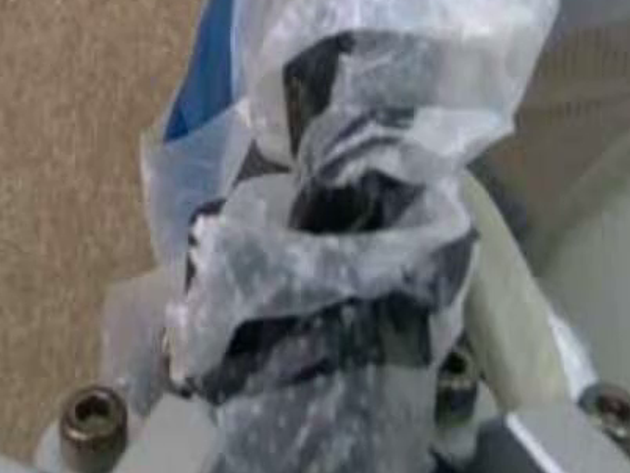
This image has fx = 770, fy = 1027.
farther of the surface at (116,94) and the surface at (591,461) = The surface at (116,94)
the surface at (43,240) distance from viewpoint = 337 millimetres
camera-to-surface at (373,359) distance = 99 millimetres
lens-to-surface at (378,307) distance = 100 millimetres
the surface at (151,30) depth value = 395 millimetres
camera range to the surface at (66,58) = 369 millimetres
